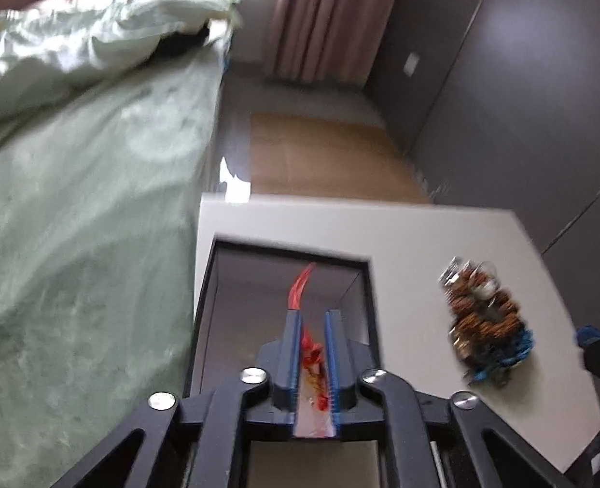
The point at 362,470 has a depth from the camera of 15 cm.
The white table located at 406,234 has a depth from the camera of 30 cm.
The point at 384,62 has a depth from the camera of 133 cm.
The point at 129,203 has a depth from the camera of 25 cm.
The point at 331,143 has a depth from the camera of 118 cm.
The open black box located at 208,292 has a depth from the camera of 17 cm.
